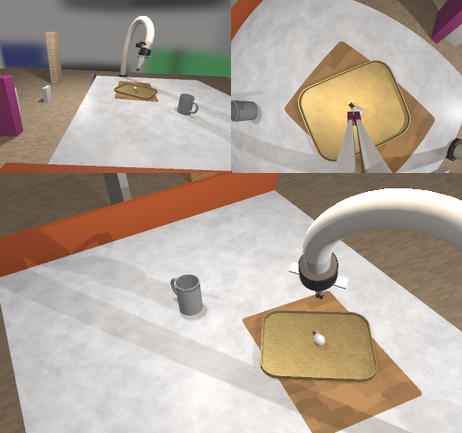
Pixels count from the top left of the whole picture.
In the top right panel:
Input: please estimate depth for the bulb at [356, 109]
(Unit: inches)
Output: 10.7 in.
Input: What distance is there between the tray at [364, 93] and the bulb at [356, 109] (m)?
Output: 0.053 m.
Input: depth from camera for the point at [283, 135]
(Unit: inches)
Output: 11.7 in.
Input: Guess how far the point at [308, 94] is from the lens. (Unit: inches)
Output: 12.1 in.
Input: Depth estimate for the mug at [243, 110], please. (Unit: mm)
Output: 242 mm.
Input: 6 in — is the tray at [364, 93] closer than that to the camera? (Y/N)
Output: N.
